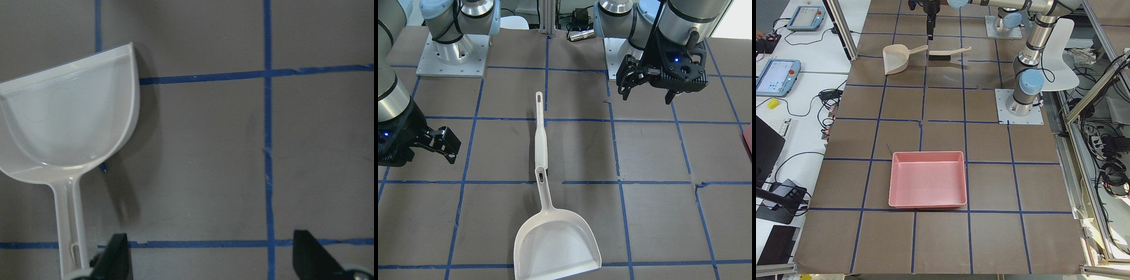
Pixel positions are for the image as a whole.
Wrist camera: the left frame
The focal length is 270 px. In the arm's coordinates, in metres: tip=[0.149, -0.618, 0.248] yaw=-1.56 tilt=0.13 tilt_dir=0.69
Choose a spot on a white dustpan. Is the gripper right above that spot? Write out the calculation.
White dustpan: at (71, 122)
Going straight down, the gripper lands at: (211, 176)
Error right in the image ≈ -0.212 m
Error up in the image ≈ 0.086 m
Image right, in the arm's axes = (cos(yaw), sin(yaw)) = (cos(-1.56), sin(-1.56)) = (0.011, -1.000)
Image up, in the arm's axes = (-sin(yaw), cos(yaw)) = (1.000, 0.011)
Move = error right · image right + error up · image up = -0.212 · (0.011, -1.000) + 0.086 · (1.000, 0.011) = (0.084, 0.213) m
Goal = tip + move = (0.149, -0.618) + (0.084, 0.213) = (0.233, -0.405) m
Distance to move = √(0.084² + 0.213²) = 0.229 m
Lined up (within 0.02 m)? 0.229 ≥ 0.02, so no
